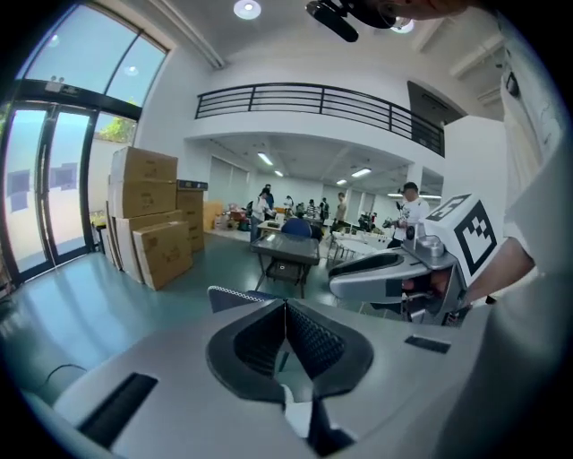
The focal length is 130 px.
1. What's the range from the camera to the grey metal table at (x=286, y=250)? I need it in m.
About 1.20 m from the camera.
2. Is the distance from the camera to the surface at (x=243, y=261) greater than the distance to the surface at (x=229, y=150)?
No.
3. How much more distant from the viewpoint is the surface at (x=205, y=202) than the surface at (x=180, y=287)? I need it in m.
About 2.55 m.
